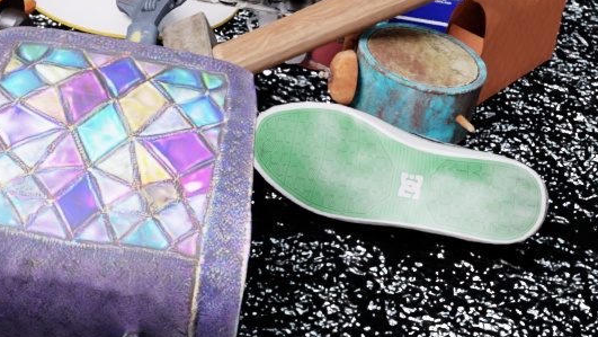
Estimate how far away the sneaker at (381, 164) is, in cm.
79.7
